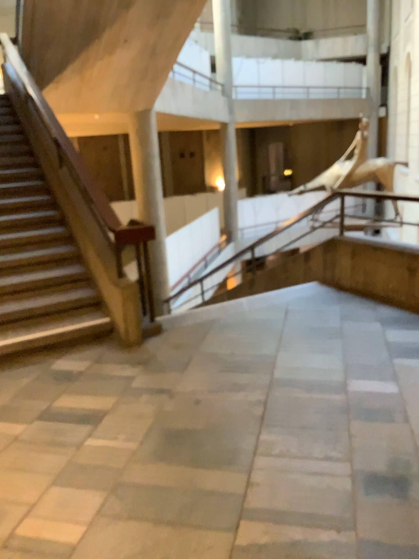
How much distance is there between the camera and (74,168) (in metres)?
4.18

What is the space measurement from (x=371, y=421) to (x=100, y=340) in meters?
2.22

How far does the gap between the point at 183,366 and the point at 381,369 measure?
1333 mm

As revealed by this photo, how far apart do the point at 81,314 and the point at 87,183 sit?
3.74ft

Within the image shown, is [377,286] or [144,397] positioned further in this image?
[377,286]

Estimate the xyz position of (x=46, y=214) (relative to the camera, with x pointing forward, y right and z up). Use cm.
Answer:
(480, -165, 60)

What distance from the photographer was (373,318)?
13.0 ft

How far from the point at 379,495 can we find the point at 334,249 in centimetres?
313

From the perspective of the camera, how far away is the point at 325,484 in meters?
2.10

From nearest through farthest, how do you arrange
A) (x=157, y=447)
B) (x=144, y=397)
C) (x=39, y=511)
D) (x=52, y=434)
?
(x=39, y=511), (x=157, y=447), (x=52, y=434), (x=144, y=397)

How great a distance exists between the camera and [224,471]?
2.24m

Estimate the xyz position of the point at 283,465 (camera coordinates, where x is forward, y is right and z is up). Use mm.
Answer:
(2246, 357, -911)

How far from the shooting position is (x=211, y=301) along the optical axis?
4.75 metres

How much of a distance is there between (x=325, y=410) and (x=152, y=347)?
1517 mm

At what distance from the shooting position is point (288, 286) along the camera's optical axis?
4973 millimetres

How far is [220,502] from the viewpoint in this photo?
6.70 feet

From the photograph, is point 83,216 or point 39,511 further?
point 83,216

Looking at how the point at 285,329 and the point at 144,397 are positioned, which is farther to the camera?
the point at 285,329

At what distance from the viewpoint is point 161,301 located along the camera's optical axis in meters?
4.07

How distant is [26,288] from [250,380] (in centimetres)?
230

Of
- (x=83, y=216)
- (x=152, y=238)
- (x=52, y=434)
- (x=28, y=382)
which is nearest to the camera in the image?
(x=52, y=434)

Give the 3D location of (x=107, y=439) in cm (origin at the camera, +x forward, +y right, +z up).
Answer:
(255, -55, -89)

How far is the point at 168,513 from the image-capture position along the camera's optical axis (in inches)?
78.7
